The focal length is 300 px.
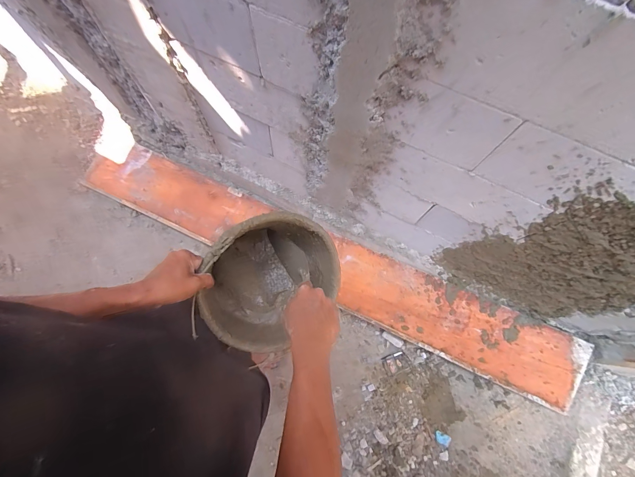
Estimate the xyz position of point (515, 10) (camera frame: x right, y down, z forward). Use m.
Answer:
(0.277, -0.318, 0.425)

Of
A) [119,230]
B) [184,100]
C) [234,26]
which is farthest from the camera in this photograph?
[119,230]

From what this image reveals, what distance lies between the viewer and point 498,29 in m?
0.454

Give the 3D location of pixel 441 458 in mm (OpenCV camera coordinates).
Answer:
(503, 888, 1231)

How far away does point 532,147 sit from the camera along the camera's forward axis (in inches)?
23.78

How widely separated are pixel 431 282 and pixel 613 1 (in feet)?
3.559

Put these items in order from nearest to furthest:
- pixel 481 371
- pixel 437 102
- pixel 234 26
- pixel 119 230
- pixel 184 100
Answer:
pixel 437 102 → pixel 234 26 → pixel 184 100 → pixel 481 371 → pixel 119 230

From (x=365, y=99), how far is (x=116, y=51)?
89.3cm

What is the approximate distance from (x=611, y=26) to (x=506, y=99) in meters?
0.159

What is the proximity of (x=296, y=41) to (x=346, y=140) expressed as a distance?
27.5 cm

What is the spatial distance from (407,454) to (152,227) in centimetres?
148.8

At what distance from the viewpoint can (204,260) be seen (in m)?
0.527

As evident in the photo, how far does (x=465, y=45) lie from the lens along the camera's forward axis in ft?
1.630

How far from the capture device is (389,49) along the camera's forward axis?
55.0 cm

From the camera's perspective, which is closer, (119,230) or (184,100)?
(184,100)

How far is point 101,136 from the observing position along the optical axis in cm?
152.3

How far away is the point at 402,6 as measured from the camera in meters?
0.477

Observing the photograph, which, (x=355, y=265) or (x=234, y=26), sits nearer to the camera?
(x=234, y=26)

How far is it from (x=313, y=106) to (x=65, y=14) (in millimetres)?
875

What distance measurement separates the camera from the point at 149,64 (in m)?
0.966

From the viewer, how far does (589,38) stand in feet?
1.355

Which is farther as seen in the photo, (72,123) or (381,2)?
(72,123)

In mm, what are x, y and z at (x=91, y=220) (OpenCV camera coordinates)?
(-1094, -89, 1469)
